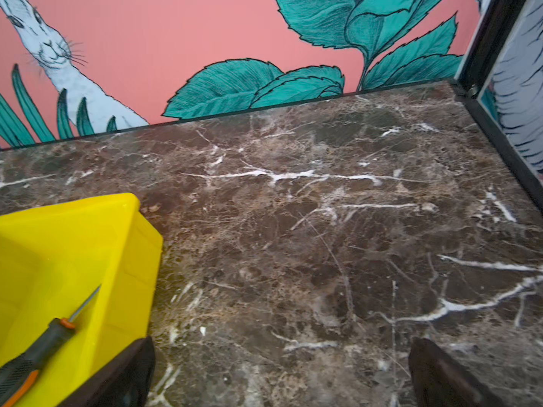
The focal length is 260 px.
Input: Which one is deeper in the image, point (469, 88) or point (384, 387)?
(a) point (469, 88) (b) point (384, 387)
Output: (a) point (469, 88)
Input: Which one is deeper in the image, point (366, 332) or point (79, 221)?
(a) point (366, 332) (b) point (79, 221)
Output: (b) point (79, 221)
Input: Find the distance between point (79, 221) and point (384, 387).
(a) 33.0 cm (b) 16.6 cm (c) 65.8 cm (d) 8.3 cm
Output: (a) 33.0 cm
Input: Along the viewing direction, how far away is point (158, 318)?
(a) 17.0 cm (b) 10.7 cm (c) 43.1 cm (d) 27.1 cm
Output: (d) 27.1 cm
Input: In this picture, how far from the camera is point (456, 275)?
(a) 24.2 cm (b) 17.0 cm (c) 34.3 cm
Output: (a) 24.2 cm
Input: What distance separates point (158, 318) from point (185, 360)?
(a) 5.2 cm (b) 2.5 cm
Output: (a) 5.2 cm
